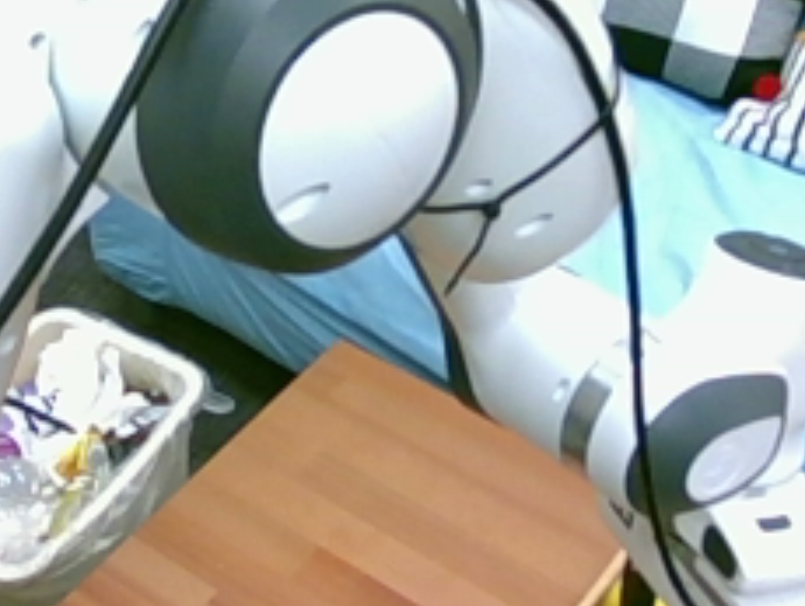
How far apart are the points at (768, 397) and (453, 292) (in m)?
0.168
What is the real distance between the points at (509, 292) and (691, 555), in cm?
22.5
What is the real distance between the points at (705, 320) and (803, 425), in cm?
10.9
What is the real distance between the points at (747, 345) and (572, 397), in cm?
9.2
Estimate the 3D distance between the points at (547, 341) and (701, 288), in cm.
8.4
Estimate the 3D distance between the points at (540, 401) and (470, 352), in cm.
4.9
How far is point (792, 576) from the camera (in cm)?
76.0
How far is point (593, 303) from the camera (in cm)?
75.0
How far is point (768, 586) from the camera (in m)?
0.761
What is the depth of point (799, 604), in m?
0.771
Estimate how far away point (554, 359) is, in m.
0.735
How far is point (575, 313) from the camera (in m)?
0.744
